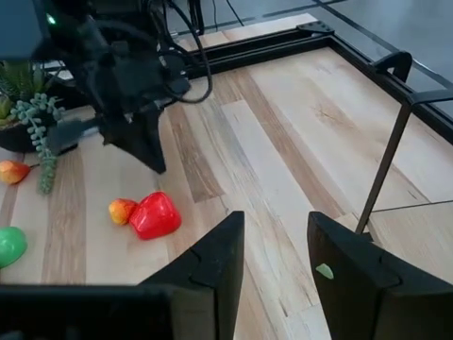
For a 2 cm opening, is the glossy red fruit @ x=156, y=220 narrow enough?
No.
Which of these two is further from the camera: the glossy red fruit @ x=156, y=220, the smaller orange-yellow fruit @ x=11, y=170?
The smaller orange-yellow fruit.
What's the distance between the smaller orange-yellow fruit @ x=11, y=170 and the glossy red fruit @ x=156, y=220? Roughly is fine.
Approximately 23 cm.
